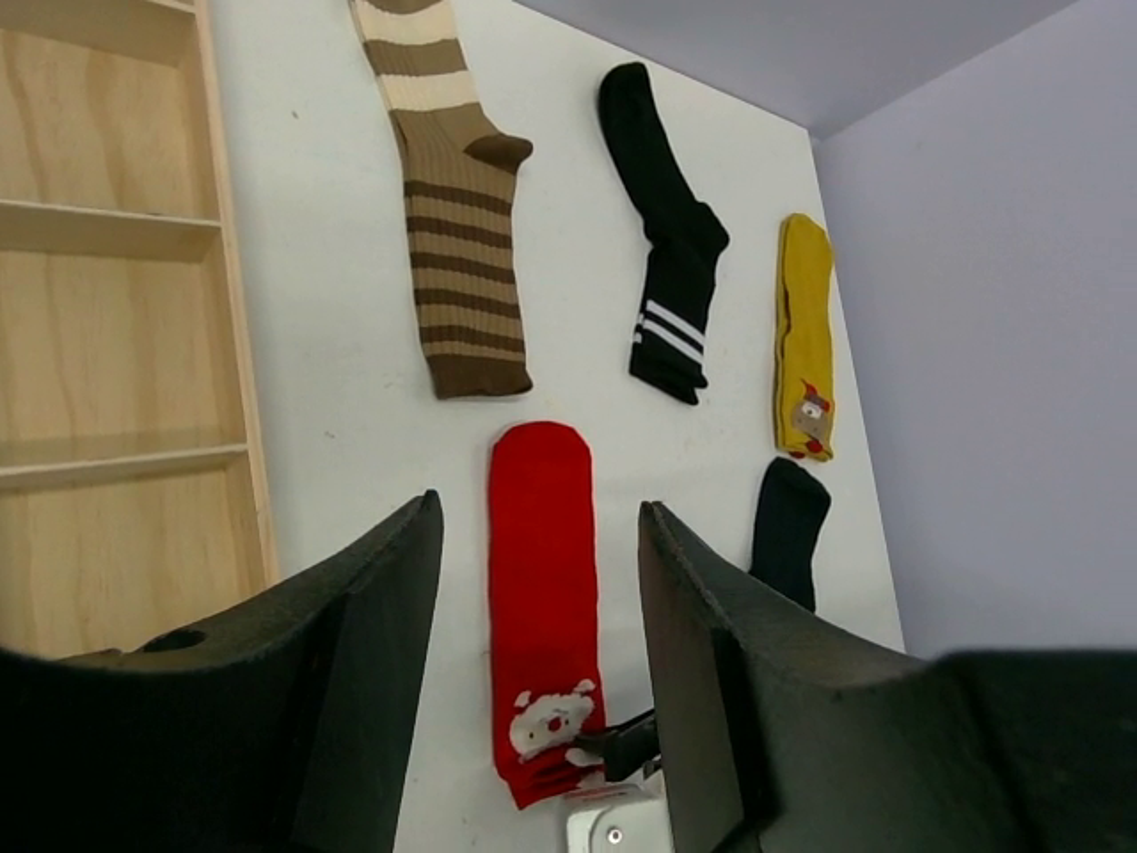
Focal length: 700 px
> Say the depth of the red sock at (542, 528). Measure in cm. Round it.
47 cm
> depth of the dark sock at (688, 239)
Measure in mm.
608 mm
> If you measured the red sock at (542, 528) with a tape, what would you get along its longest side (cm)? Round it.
24 cm
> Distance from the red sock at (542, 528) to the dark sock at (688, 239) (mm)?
297 mm
